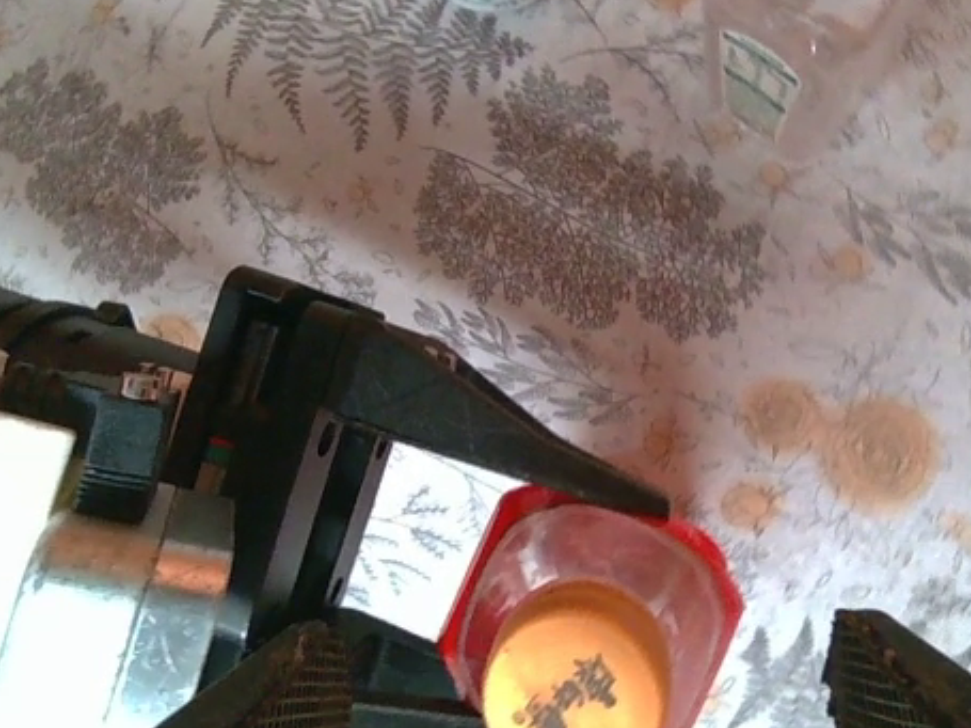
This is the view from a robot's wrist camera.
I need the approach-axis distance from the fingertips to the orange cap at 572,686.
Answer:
The orange cap at 572,686 is 0.8 in ahead.
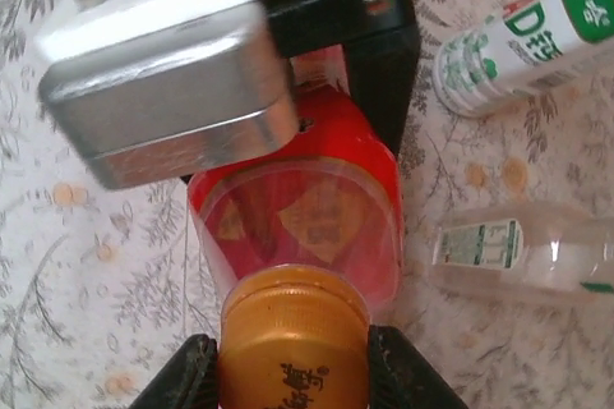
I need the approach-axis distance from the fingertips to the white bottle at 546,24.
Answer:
The white bottle at 546,24 is 9.0 in ahead.
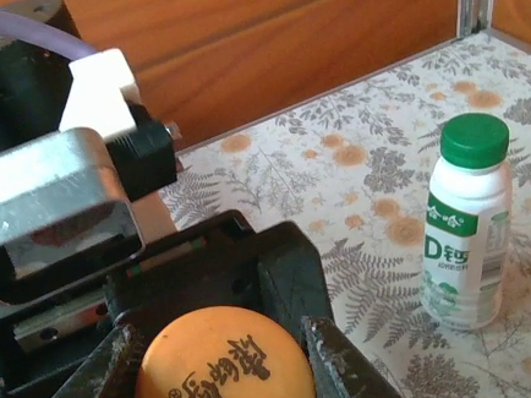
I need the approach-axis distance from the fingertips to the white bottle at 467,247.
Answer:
The white bottle at 467,247 is 8.5 in ahead.
